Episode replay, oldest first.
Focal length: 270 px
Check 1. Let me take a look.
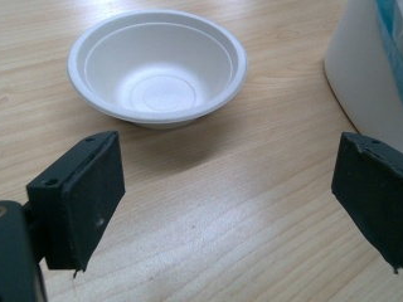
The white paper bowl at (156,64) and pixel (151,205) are 146 millimetres apart.
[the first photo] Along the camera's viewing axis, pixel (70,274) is 160 millimetres out.
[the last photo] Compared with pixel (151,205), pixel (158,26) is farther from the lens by 59 millimetres.
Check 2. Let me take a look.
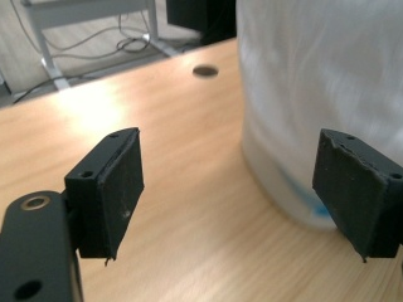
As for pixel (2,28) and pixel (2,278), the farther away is pixel (2,28).
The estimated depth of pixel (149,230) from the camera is 275 millimetres.
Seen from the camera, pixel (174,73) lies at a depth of 507 millimetres.
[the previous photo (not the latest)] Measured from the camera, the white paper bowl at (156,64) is 268 millimetres away.
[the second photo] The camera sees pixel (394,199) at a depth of 70 millimetres.
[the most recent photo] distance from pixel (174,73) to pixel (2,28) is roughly 2420 millimetres
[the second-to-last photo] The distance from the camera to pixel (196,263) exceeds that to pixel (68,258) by 95 millimetres.
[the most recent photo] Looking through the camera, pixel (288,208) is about 277 millimetres away.
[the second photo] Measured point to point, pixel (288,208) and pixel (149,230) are 144 millimetres apart.
